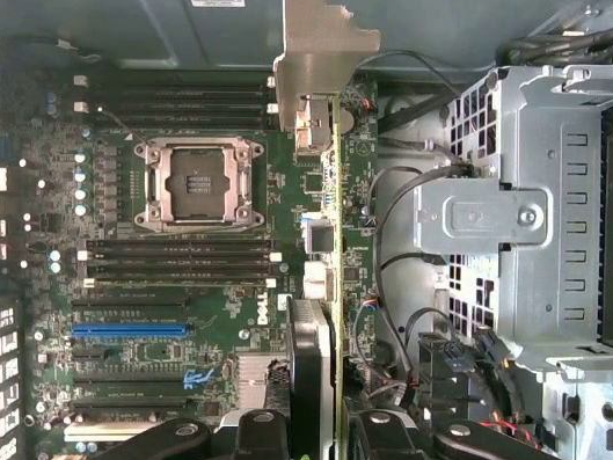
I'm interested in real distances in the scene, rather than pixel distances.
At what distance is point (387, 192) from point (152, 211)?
191 mm

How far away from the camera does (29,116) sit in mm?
357

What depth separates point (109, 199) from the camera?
14.04 inches

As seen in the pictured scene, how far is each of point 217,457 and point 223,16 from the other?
258mm

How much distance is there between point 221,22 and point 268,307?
0.690ft

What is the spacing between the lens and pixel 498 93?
0.987ft

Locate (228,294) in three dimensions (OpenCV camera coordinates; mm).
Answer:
(-63, 53, 366)

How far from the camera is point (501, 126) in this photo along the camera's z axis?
29.9 centimetres

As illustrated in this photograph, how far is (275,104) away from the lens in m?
0.350

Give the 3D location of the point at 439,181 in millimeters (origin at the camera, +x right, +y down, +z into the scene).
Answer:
(85, -31, 296)

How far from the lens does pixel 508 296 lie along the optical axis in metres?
0.298

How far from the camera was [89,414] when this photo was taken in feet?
1.168

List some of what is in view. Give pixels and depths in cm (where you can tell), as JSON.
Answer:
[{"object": "CPU socket", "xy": [201, 180], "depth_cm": 36.3}, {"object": "gpu", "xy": [311, 345]}, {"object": "silver end bracket", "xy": [311, 67]}, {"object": "metal drive cage", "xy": [538, 217], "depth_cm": 29.9}]

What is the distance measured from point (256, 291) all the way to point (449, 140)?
8.01 inches

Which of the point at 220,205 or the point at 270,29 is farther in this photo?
the point at 220,205

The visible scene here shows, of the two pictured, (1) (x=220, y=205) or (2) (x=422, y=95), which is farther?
(2) (x=422, y=95)

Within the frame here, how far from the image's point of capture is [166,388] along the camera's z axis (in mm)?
362

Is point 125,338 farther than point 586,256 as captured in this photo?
Yes
